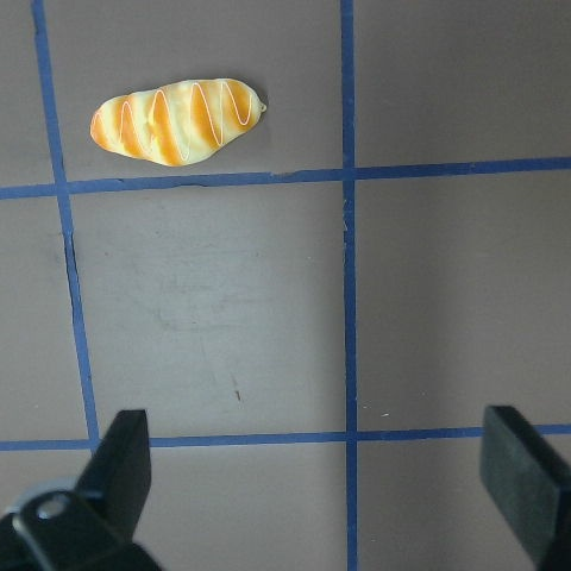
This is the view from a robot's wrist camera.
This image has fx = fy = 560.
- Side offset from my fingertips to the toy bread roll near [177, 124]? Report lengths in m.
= left by 0.090
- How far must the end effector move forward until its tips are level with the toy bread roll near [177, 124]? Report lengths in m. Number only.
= 0.274
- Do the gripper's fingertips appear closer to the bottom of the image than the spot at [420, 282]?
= yes
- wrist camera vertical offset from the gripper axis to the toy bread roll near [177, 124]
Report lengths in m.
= up by 0.101
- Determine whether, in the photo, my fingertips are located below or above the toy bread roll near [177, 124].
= below
